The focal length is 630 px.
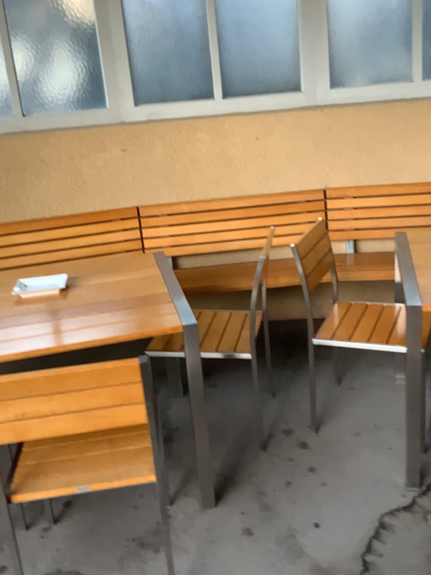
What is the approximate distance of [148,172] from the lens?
3.56 m

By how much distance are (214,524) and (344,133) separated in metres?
2.24

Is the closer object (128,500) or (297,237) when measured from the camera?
(128,500)

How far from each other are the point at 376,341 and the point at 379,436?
43 cm

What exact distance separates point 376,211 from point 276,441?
5.07ft

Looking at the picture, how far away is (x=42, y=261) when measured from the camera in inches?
130

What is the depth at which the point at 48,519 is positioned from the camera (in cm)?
233

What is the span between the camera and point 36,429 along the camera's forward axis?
1.72 meters

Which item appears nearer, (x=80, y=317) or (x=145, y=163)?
(x=80, y=317)

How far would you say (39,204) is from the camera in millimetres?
3497

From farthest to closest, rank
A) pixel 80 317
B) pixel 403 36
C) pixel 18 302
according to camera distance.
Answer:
1. pixel 403 36
2. pixel 18 302
3. pixel 80 317

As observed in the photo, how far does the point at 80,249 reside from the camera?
349 cm

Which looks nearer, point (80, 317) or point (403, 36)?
point (80, 317)

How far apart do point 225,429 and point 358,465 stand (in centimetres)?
60

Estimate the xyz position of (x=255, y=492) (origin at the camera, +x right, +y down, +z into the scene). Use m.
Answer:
(0.15, 0.76, 2.40)

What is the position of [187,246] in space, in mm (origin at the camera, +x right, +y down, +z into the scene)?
(-162, -236, 3603)

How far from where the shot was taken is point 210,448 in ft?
8.74

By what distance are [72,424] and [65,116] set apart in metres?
2.28

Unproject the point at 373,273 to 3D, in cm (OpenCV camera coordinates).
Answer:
(86, -8, 341)

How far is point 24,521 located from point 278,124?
93.1 inches

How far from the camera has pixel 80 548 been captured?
2196 millimetres

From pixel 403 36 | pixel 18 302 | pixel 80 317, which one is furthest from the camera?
pixel 403 36

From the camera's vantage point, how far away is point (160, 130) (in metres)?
3.50
